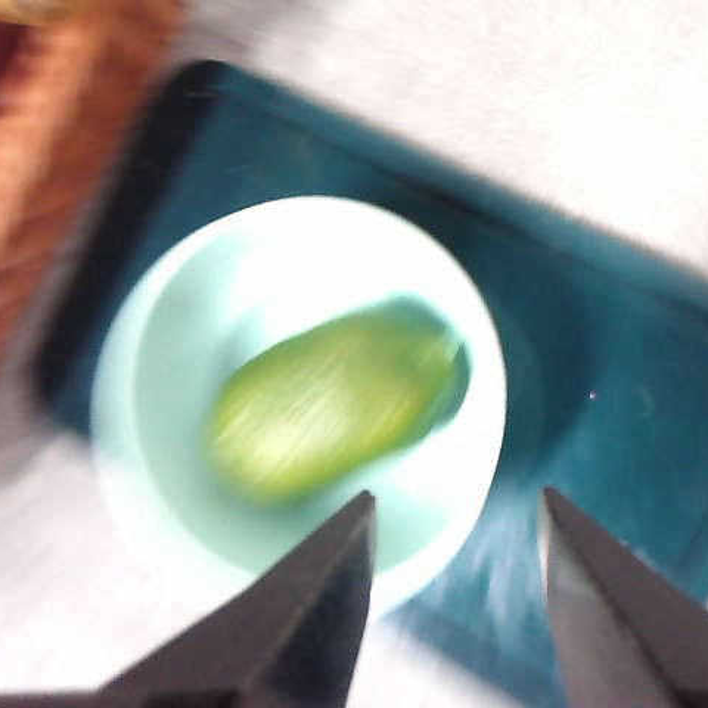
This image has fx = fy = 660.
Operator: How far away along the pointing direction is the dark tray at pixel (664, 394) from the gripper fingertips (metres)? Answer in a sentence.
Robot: The forward offset of the dark tray at pixel (664, 394) from the gripper's fingertips along the approach axis is 0.096 metres.
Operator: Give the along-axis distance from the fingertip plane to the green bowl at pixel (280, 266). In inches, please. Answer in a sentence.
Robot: The approach depth from the fingertips to the green bowl at pixel (280, 266) is about 4.5 inches.
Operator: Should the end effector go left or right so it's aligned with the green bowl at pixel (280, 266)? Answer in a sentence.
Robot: Measured against the claw, the green bowl at pixel (280, 266) lies left.
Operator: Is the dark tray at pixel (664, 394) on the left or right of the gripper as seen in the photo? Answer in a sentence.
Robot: For alignment with the dark tray at pixel (664, 394), the direction of travel is right.
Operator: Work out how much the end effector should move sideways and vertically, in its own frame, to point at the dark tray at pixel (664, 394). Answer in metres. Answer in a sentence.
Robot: The sideways and vertical offset from the gripper's axis to the dark tray at pixel (664, 394) is 0.069 metres to the right and 0.021 metres down.
